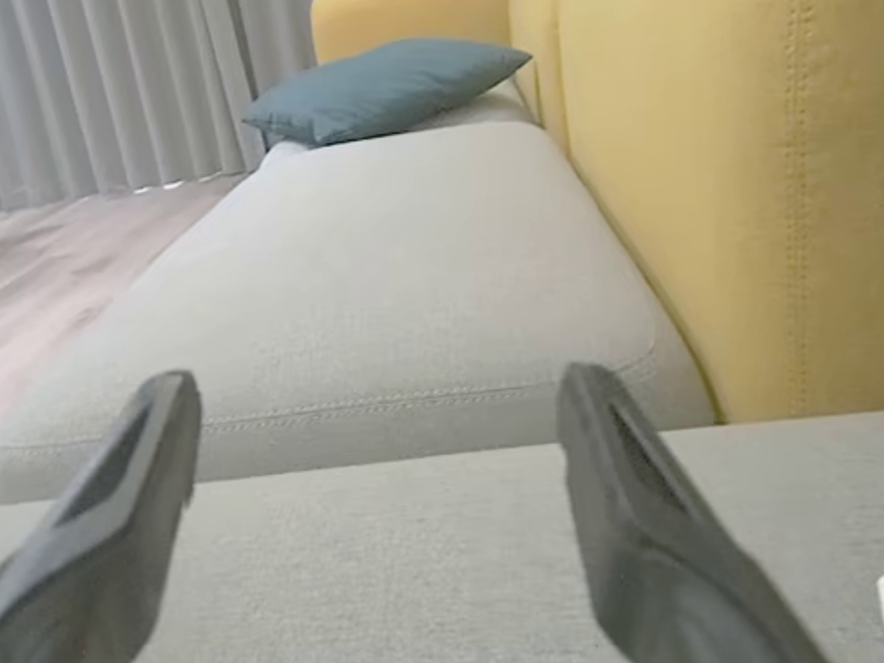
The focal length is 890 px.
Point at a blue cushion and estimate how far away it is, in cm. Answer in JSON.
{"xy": [361, 96], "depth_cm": 169.6}
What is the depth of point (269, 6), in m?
3.703
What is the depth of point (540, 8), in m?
1.715
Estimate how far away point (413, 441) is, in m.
0.612
